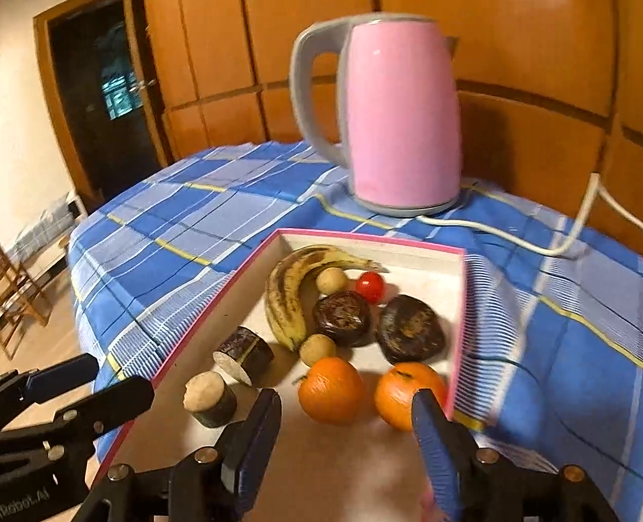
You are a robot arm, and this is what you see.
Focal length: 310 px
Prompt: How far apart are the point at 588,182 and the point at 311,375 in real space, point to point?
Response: Estimated: 44 cm.

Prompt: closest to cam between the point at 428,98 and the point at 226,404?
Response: I'd say the point at 226,404.

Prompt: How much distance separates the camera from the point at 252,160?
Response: It's roughly 66 cm from the lens.

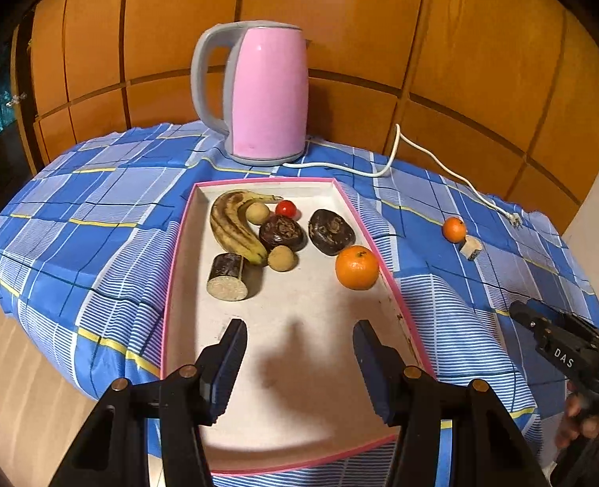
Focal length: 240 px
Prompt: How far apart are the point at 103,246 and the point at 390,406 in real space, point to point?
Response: Estimated: 32 cm.

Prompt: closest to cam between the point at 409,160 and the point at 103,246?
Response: I'd say the point at 103,246.

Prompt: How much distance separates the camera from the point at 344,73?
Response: It's roughly 41 cm from the lens.

